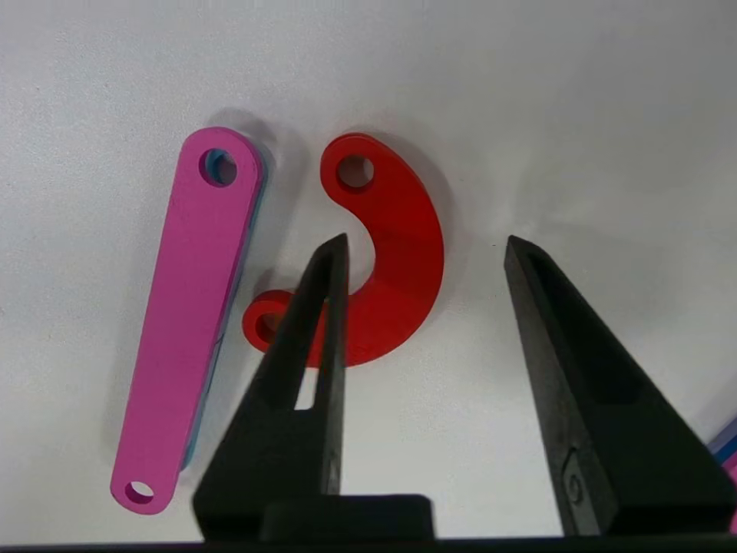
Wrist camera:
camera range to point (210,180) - 0.126 m.
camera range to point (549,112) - 0.120 m.
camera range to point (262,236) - 0.140 m.
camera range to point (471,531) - 0.171 m.
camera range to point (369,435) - 0.161 m.
